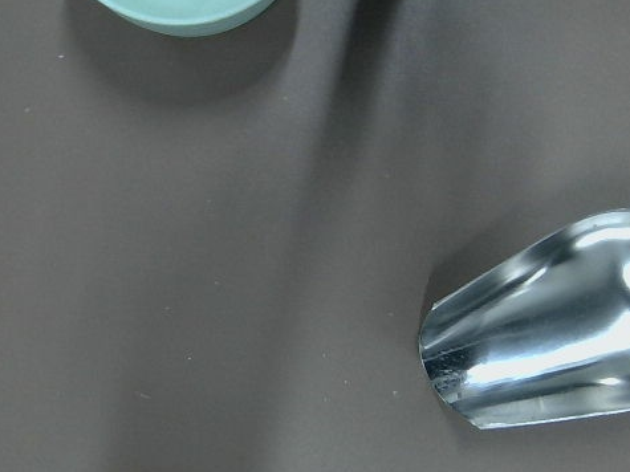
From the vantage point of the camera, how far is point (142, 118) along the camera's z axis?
1.151 feet

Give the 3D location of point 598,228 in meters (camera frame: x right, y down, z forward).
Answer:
(0.145, -0.004, 0.320)

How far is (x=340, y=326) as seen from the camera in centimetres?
33.9

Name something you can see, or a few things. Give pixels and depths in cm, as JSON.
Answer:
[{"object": "metal scoop", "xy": [573, 321], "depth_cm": 32.3}]

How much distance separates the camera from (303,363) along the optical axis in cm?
33.6

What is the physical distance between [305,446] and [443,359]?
8.8 centimetres

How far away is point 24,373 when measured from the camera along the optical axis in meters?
0.333

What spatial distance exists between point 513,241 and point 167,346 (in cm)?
20.1

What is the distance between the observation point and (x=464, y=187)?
349 mm

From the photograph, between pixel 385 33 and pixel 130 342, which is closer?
pixel 130 342

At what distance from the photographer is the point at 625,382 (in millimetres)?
319

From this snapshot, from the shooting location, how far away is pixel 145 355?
336 mm

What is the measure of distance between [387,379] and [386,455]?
4.1 cm

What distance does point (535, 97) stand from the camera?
0.355 m

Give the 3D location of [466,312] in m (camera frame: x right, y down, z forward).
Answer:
(0.080, 0.041, 0.328)

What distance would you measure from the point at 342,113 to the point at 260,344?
0.454ft

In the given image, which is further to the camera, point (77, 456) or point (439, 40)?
point (439, 40)
